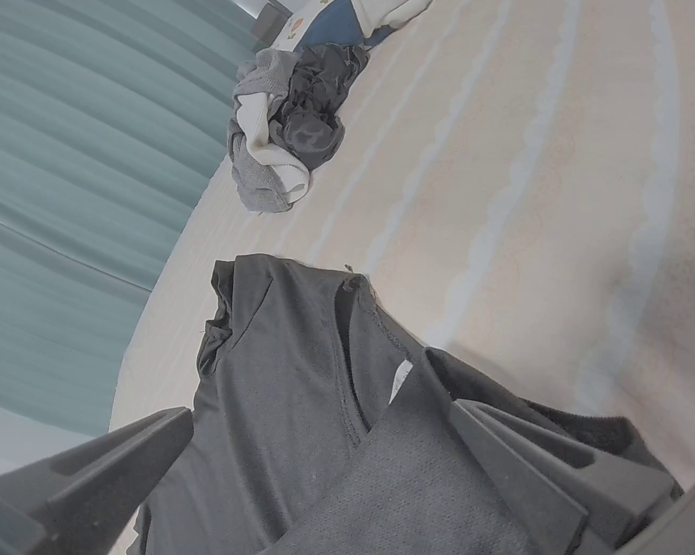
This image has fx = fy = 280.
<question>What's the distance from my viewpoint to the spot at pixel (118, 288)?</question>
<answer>136.7cm or so.</answer>
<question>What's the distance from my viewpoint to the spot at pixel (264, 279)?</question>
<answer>29.5cm or so.</answer>
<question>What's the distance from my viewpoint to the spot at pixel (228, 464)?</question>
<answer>21.5cm or so.</answer>
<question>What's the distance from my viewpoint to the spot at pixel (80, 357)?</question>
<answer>138.3cm or so.</answer>
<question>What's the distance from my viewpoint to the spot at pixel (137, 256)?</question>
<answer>136.8cm or so.</answer>
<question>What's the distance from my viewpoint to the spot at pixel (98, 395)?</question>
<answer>156.1cm or so.</answer>
